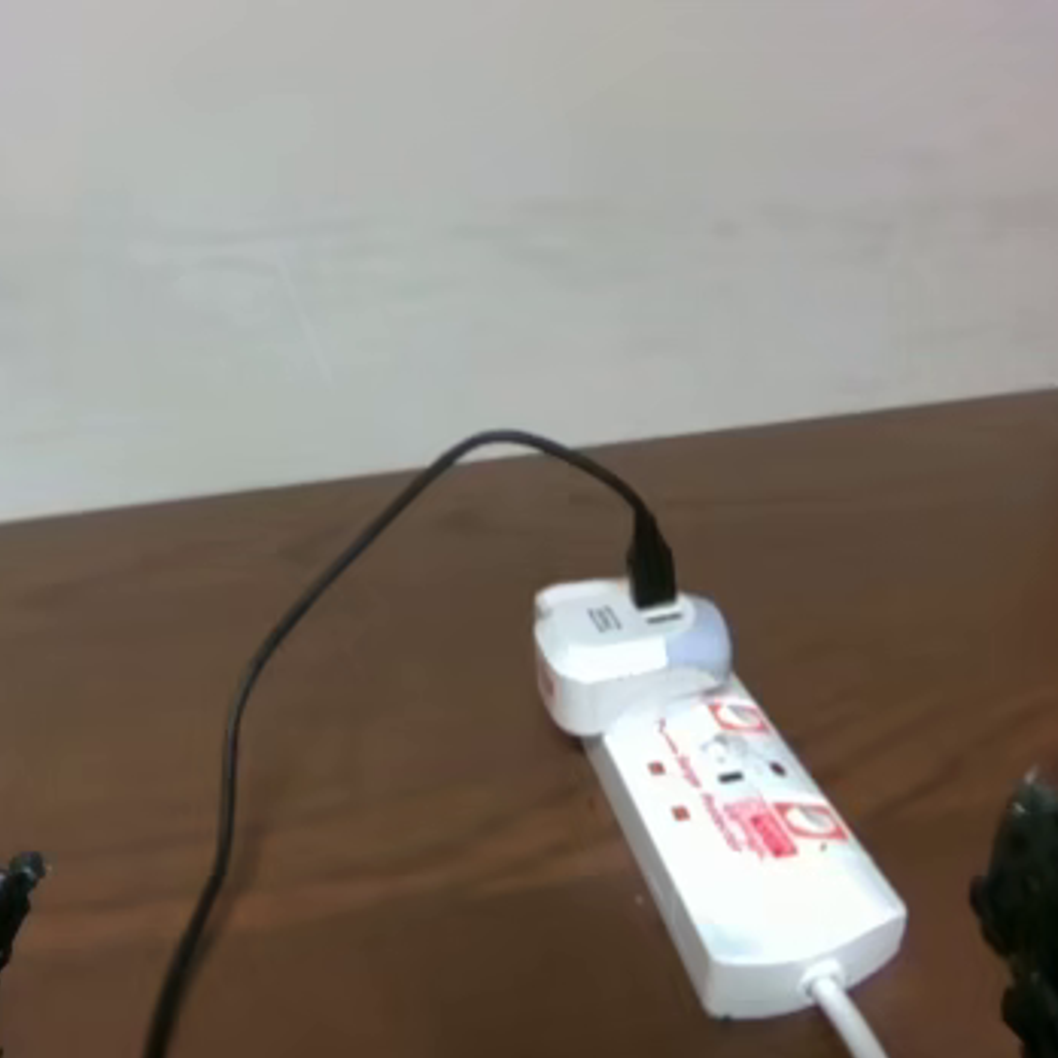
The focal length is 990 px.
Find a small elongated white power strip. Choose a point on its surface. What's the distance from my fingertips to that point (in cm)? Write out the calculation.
Where the fingertips would meet: pixel (460, 905), depth ≈ 9.5 cm
Small elongated white power strip: pixel (779, 901), depth ≈ 28.2 cm
Forward = object depth − fingertip depth = 28.2 − 9.5 = 18.7 cm
Right of the fingertips ≈ 9.1 cm
Down from the fingertips ≈ 6.8 cm
Total distance = √(forward² + right² + down²) = √(18.7² + 9.1² + 6.8²) = 21.9 cm
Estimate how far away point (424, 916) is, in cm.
31.8
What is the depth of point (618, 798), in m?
0.340
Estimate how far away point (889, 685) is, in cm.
40.8
